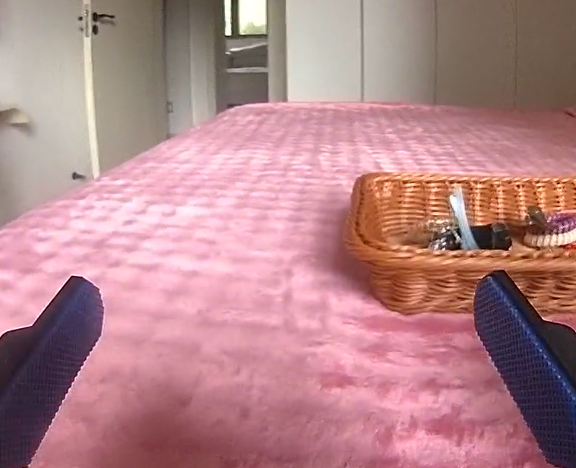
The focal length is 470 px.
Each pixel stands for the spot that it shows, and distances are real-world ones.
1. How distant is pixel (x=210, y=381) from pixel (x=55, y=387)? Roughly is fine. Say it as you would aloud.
Eighteen centimetres
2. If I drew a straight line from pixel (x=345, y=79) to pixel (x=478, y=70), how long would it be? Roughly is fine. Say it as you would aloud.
Sixty-five centimetres
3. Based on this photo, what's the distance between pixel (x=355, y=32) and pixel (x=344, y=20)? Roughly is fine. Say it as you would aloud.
Seven centimetres
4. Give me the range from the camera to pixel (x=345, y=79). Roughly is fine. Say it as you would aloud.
Two hundred nine centimetres
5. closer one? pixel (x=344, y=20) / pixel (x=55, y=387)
Pixel (x=55, y=387)
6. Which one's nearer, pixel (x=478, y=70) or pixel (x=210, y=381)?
Pixel (x=210, y=381)
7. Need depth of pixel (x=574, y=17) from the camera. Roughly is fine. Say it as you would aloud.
One hundred eighty-one centimetres
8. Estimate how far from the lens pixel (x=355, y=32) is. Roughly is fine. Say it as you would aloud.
Two hundred centimetres
